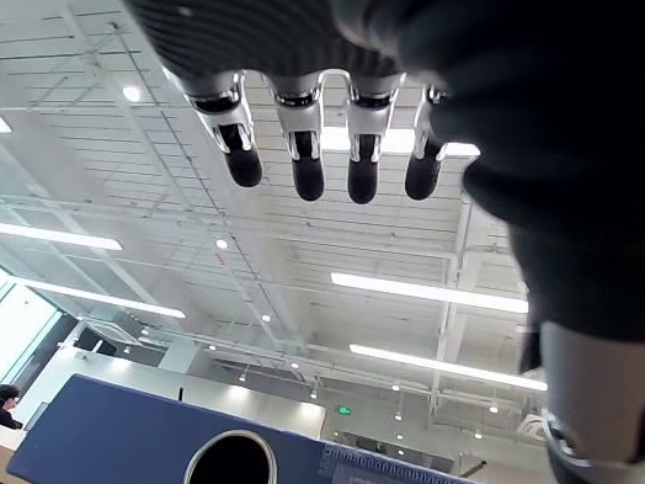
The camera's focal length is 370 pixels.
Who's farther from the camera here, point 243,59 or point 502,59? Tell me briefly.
point 243,59

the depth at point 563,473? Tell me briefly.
Depth: 7.4 centimetres.

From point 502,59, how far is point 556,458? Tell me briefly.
About 7.9 centimetres apart.

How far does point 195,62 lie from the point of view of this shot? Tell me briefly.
It's about 7.4 centimetres away.

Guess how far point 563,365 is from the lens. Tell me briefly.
Point 563,365 sits about 6.3 centimetres away.

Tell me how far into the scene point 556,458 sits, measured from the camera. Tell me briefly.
Maybe 7.3 centimetres.

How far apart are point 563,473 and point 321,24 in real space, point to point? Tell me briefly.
Close to 10.0 centimetres.

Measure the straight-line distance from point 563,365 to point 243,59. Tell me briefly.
About 8.1 centimetres apart.

